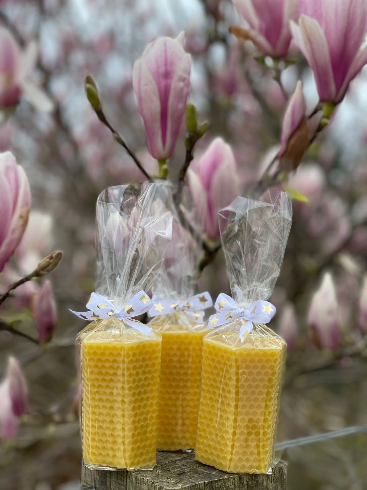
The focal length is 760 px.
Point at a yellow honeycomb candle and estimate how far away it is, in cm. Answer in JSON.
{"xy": [120, 398], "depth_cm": 52.2}
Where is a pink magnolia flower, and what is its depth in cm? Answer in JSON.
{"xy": [163, 92], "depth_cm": 59.1}
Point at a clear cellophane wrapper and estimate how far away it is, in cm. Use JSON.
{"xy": [120, 341], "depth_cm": 52.0}
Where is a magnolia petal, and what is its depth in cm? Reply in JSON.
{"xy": [177, 102], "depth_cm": 59.5}
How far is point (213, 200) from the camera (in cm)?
65.0
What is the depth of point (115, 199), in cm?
54.9
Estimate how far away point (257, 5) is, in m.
0.625
